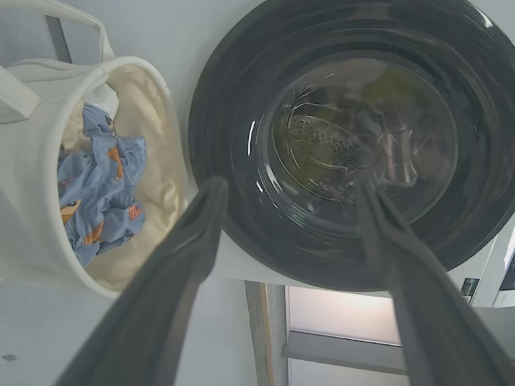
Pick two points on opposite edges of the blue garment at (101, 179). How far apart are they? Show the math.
Actual span ≈ 18.3 cm
Endpoints: (99, 252), (103, 111)
Span in the image = √((103 − 99)² + (252 − 111)²) = 141 px
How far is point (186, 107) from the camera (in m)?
0.50
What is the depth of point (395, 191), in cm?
54.5
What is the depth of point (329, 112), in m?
0.52
